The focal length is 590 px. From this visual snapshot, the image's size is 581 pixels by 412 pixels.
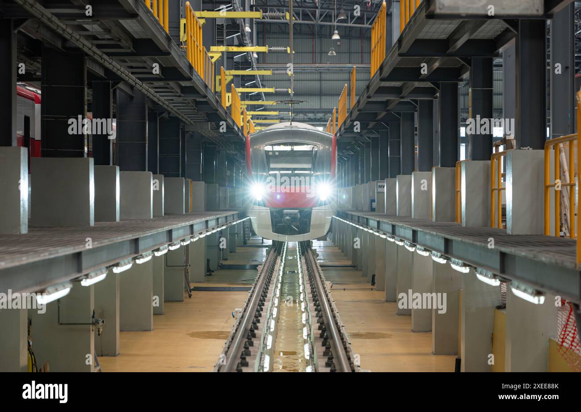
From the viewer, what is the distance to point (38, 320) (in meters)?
8.74

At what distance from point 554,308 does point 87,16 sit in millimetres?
6649

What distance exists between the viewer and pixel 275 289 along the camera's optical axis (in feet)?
46.4

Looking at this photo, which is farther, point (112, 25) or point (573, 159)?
point (112, 25)

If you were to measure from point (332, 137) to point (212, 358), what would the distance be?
7.89 meters

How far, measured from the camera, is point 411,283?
13.9 meters

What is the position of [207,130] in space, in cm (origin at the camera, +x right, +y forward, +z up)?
(-278, 1978, 252)

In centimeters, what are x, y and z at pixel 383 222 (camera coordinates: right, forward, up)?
(197, 1247, -36)

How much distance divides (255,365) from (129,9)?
15.5ft

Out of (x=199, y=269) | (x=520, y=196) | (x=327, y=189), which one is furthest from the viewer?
(x=199, y=269)

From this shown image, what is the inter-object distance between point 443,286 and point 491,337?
1946 millimetres

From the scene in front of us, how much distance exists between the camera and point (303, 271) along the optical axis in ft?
57.1

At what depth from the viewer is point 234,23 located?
21.0 metres

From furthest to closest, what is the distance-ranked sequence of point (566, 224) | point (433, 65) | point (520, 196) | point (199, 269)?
point (199, 269)
point (433, 65)
point (566, 224)
point (520, 196)

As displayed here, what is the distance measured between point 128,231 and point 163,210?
7661 millimetres

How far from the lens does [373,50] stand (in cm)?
1282

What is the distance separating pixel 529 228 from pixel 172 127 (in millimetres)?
12246

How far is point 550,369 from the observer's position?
704 centimetres

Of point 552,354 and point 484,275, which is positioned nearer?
point 484,275

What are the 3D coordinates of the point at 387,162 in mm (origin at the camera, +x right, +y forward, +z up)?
(3165, 19281, 1418)

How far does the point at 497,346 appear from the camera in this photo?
28.3ft

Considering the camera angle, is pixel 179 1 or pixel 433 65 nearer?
pixel 433 65

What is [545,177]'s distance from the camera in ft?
22.5
